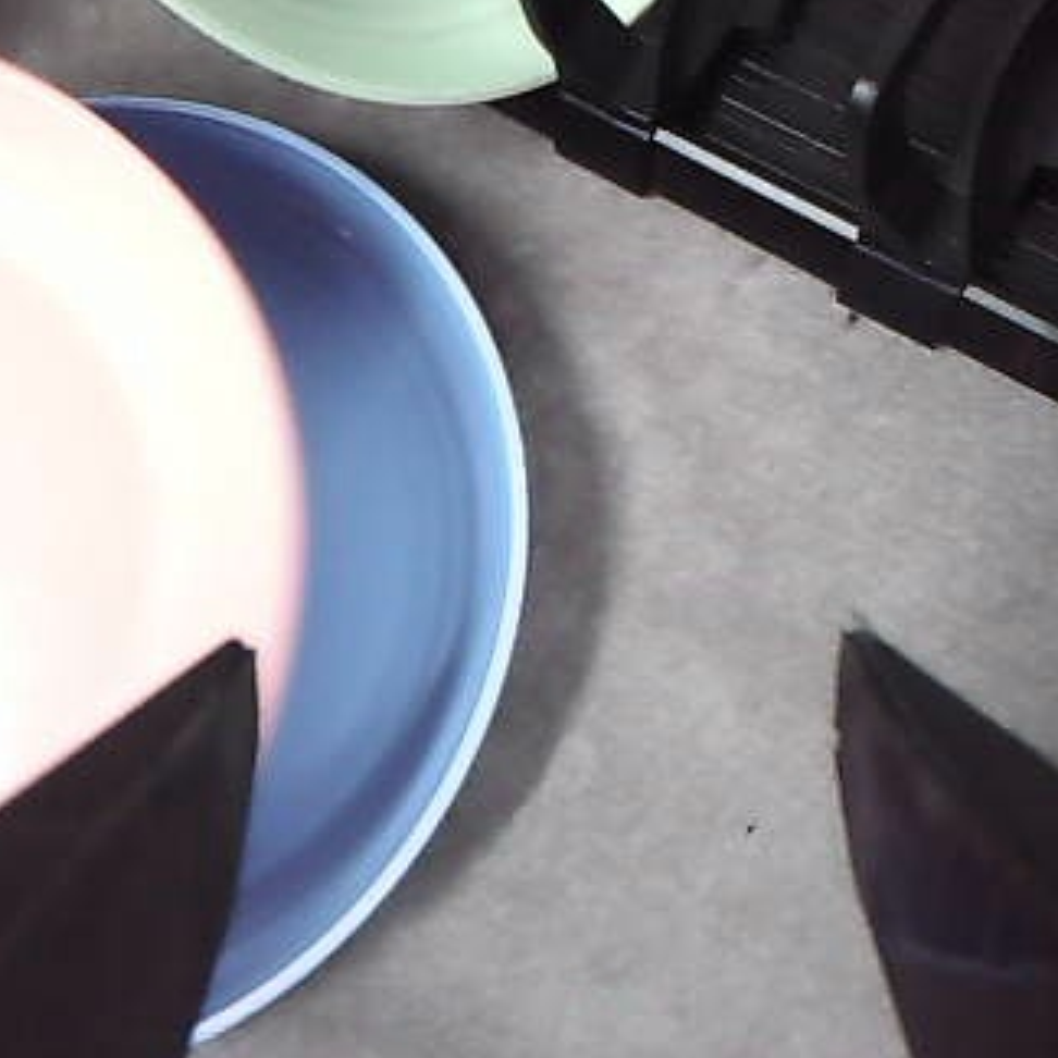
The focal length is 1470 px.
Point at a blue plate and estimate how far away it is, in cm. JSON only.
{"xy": [416, 458], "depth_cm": 31.0}
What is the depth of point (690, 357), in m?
0.317
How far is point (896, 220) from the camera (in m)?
0.281
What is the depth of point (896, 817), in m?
0.102
